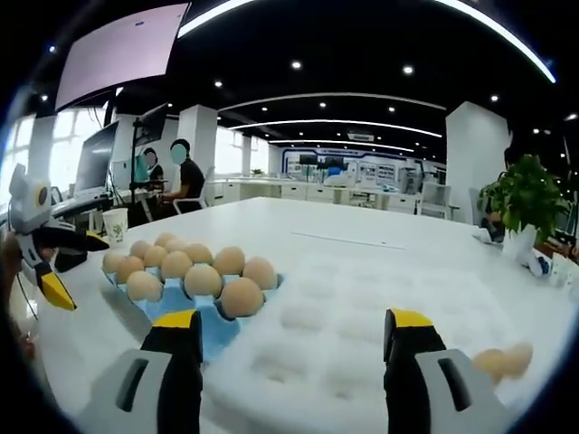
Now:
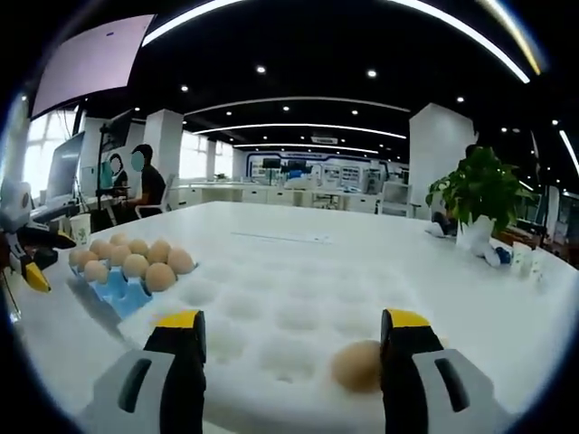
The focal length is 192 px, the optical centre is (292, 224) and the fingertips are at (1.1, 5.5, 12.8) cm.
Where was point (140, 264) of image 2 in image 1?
[207, 277]
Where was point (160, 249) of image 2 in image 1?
[230, 256]
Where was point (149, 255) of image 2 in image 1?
[217, 263]
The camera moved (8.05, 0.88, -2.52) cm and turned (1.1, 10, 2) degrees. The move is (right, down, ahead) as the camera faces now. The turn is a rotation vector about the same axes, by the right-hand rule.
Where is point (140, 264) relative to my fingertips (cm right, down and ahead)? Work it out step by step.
In image 1: (207, 277)
Lens distortion: too large to triangulate
Depth ≈ 17.8 cm
Right of the camera ≈ -18.9 cm
Down from the camera ≈ 5.0 cm
From the fingertips = (right, down, depth) - fingertips = (-18.9, 5.0, 17.8) - (1.1, 5.5, 12.8) = (-20.0, -0.5, 5.0) cm
Between the fingers? no
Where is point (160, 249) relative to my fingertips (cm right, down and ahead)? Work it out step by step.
In image 1: (230, 256)
Lens distortion: too large to triangulate
Depth ≈ 22.6 cm
Right of the camera ≈ -19.0 cm
Down from the camera ≈ 3.6 cm
From the fingertips = (right, down, depth) - fingertips = (-19.0, 3.6, 22.6) - (1.1, 5.5, 12.8) = (-20.1, -1.9, 9.8) cm
Between the fingers? no
